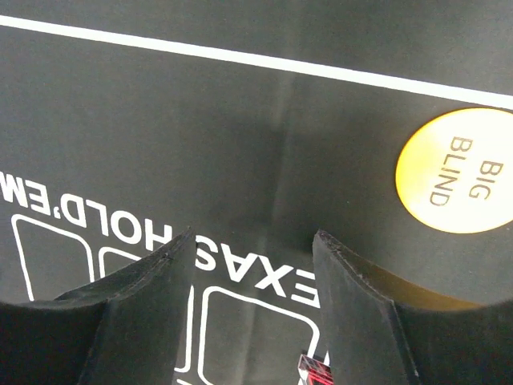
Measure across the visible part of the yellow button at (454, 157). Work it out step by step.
Real size ≈ 4.9 cm
Opposite edges: (454, 111), (454, 233)
Apparent size = 233 − 111 = 122 px
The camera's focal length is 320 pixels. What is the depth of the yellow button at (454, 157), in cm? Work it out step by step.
Distance from the camera = focal length × real size / apparent size = 320 × 4.9 / 122 = 12.9 cm
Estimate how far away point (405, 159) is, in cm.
12.4
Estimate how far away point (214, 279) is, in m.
0.18
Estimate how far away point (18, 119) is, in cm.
18.7
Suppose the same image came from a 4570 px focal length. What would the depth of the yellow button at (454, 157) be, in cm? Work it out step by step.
Distance from the camera = focal length × real size / apparent size = 4570 × 4.9 / 122 = 183.5 cm
